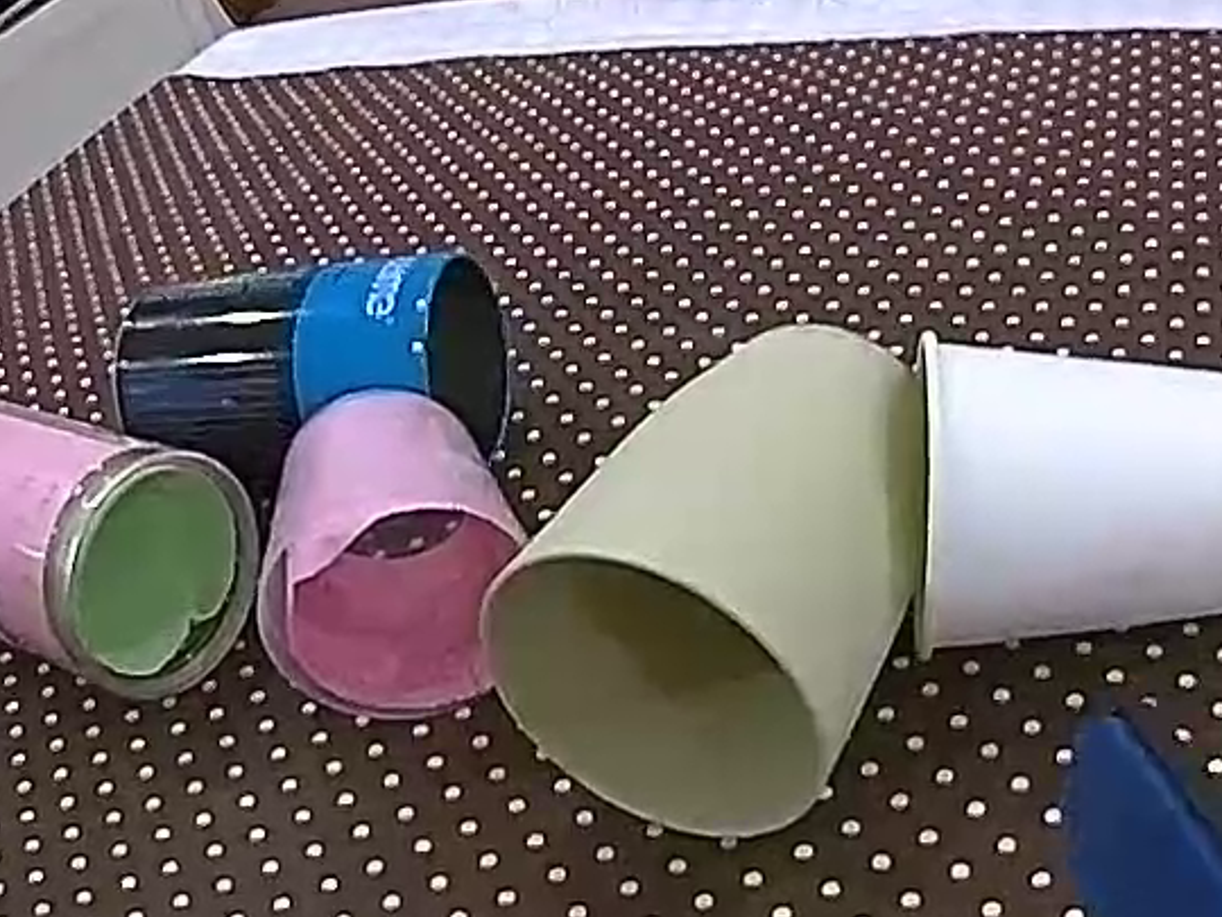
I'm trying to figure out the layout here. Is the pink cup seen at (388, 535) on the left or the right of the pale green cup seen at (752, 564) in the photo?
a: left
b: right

a: left

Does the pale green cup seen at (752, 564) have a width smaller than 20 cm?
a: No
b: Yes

b: Yes

